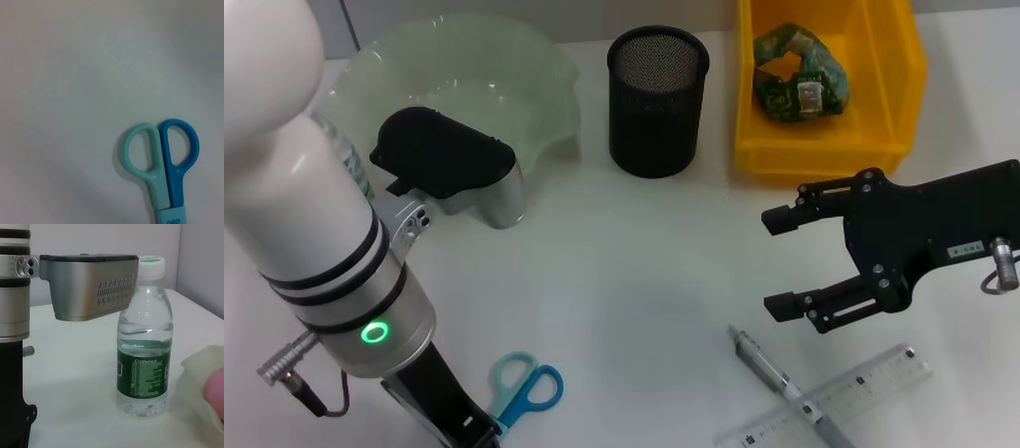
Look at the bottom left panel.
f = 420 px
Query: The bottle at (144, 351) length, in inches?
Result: Roughly 7.1 inches at its longest.
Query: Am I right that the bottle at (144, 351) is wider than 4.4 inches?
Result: No
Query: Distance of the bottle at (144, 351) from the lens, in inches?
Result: It's about 17.9 inches away.
